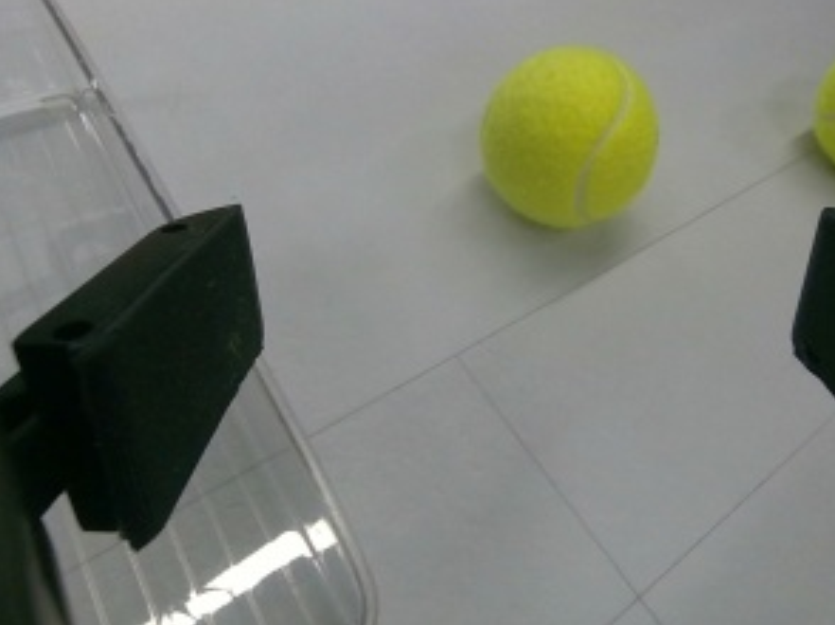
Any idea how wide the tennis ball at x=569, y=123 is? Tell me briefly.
It measures about 0.061m.
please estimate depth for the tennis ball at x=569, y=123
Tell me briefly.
Roughly 0.202m from the viewpoint.
